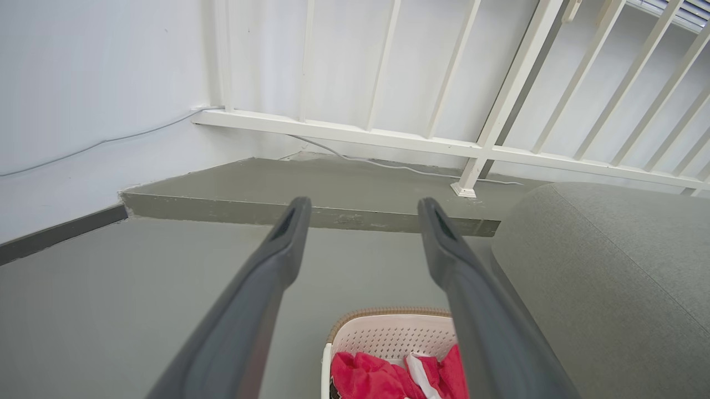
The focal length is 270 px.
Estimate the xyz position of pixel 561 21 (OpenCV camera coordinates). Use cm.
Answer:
(58.5, -47.8, 72.9)

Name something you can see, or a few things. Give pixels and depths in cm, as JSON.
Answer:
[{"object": "basket", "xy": [388, 335], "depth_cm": 46.5}]

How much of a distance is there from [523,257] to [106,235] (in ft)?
3.119

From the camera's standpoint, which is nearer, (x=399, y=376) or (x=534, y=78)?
(x=399, y=376)

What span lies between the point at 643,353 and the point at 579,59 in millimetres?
938

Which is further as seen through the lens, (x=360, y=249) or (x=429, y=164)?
(x=429, y=164)

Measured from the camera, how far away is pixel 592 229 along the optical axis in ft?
1.513

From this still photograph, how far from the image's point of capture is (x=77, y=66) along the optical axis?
47.2 centimetres

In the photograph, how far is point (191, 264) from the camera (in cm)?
60.7

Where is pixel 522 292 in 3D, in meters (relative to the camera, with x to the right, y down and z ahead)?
(0.355, 0.212, 0.560)

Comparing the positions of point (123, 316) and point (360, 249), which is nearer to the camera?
point (123, 316)

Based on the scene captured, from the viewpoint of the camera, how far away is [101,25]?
469mm

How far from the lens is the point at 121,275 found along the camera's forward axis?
0.552 metres

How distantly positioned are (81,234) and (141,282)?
226 millimetres

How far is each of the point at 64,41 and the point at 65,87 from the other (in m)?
0.081

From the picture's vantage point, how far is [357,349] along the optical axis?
0.462 meters

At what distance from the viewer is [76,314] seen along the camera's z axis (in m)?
0.472

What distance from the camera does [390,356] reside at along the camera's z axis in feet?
1.589
